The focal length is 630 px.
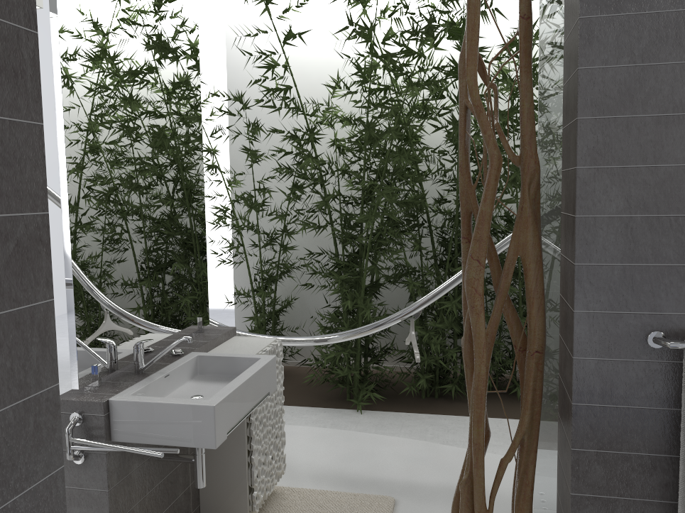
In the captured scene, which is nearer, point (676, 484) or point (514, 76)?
point (676, 484)

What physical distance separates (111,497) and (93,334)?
57cm

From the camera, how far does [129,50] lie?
2495mm

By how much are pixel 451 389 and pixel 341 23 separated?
3478 millimetres

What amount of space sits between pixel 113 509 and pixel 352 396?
334 cm

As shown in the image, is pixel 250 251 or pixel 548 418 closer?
pixel 548 418

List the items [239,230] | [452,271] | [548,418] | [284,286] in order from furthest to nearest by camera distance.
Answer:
[284,286] → [239,230] → [452,271] → [548,418]

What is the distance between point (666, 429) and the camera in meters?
1.75

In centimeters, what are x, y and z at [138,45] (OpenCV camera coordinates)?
(-83, -86, 256)

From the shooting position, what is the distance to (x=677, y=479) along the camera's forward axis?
176 cm

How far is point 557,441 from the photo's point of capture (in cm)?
214

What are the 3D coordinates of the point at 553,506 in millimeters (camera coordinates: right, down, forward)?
(750, 890, 2257)

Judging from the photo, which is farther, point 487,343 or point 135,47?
point 135,47

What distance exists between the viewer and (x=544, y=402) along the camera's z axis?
2.58 m

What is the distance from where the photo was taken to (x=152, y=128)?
8.77ft

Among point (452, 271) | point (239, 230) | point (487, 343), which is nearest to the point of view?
point (487, 343)

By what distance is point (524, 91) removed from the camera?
72.9 inches

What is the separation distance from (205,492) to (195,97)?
187 cm

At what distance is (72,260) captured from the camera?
84.7 inches

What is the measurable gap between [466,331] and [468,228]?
1.10 ft

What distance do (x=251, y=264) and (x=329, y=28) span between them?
240 cm

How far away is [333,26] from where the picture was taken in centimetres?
592

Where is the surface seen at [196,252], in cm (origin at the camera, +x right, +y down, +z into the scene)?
(-72, -2, 311)
